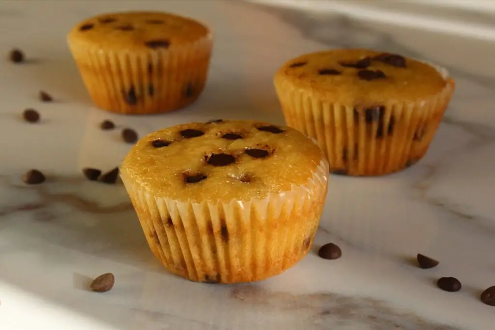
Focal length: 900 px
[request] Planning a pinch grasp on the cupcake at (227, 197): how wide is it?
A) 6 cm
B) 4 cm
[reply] A
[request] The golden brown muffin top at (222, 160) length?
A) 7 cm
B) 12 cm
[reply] A
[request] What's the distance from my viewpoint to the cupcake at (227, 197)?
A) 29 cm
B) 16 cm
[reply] A
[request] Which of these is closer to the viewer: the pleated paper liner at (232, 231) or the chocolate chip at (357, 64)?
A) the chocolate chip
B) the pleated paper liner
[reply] B
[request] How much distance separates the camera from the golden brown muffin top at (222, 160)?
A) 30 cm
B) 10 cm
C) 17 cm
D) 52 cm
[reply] A
